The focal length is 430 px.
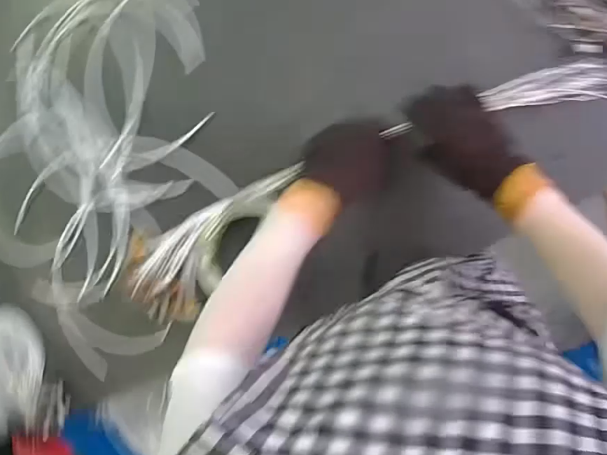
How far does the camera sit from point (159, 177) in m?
0.603

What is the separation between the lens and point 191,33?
53.6 centimetres

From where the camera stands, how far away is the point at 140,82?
556 millimetres

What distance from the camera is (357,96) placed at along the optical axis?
1.827 ft

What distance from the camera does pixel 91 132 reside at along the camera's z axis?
1.886 feet

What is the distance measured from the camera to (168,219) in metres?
0.799

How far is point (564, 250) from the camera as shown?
0.354 meters

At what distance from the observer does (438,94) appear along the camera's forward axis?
50.8cm

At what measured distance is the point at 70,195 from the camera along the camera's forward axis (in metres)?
0.606
